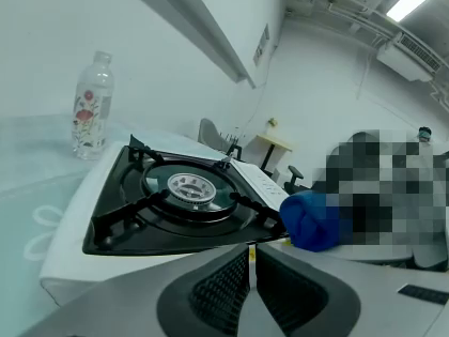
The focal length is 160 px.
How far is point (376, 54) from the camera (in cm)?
220.0
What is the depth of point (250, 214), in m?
0.21
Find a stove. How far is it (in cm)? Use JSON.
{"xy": [174, 198], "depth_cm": 17.8}
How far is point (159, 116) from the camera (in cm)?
100.5
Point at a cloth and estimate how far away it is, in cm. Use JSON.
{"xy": [314, 219], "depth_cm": 12.6}
